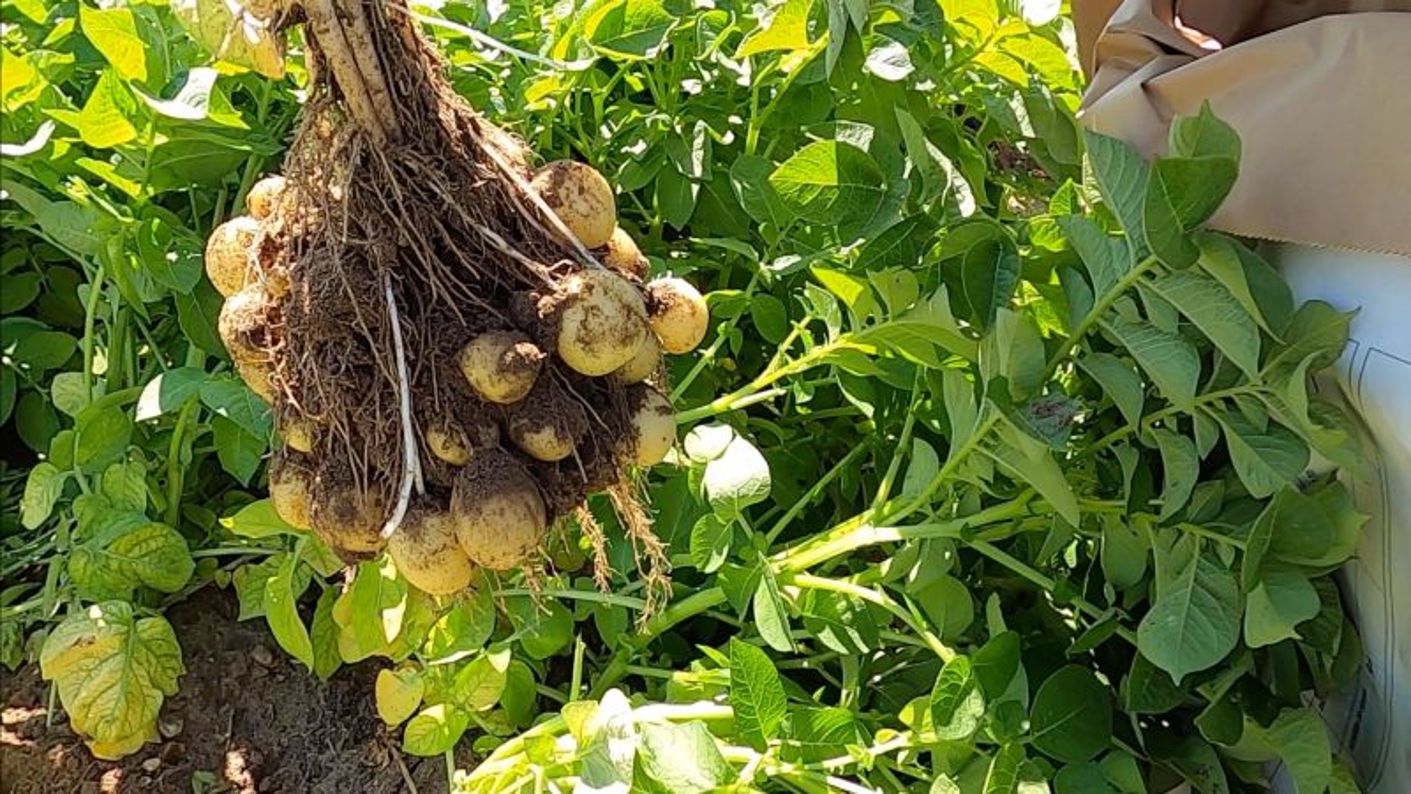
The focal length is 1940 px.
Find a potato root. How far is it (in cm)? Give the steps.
Pixel: (498, 512)
Edges: (485, 454), (510, 569)
Size in pixels = sqrt((510 - 485)**2 + (569 - 454)**2) = 118 px
Physical size ~ 5.5 cm
Distance = focal length * physical size / size in pixels = 1940 * 5.5 / 118 = 90.4 cm
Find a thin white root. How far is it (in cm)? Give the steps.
Pixel: (406, 422)
Edges: (385, 274), (399, 524)
Size in pixels = sqrt((399 - 385)**2 + (524 - 274)**2) = 250 px
Physical size ~ 11.8 cm
Distance = focal length * physical size / size in pixels = 1940 * 11.8 / 250 = 91.6 cm
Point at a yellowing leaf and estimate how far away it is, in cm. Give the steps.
Pixel: (113, 674)
Edges: (103, 604), (124, 754)
Size in pixels = sqrt((124 - 103)**2 + (754 - 604)**2) = 151 px
Physical size ~ 9.1 cm
Distance = focal length * physical size / size in pixels = 1940 * 9.1 / 151 = 116.9 cm
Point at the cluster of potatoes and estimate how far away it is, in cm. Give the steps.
Pixel: (492, 369)
Edges: (277, 454), (708, 323)
Size in pixels = sqrt((708 - 277)**2 + (454 - 323)**2) = 450 px
Physical size ~ 21.6 cm
Distance = focal length * physical size / size in pixels = 1940 * 21.6 / 450 = 93.1 cm
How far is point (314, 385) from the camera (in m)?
0.92
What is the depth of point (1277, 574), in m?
0.95
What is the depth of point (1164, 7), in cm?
107.5
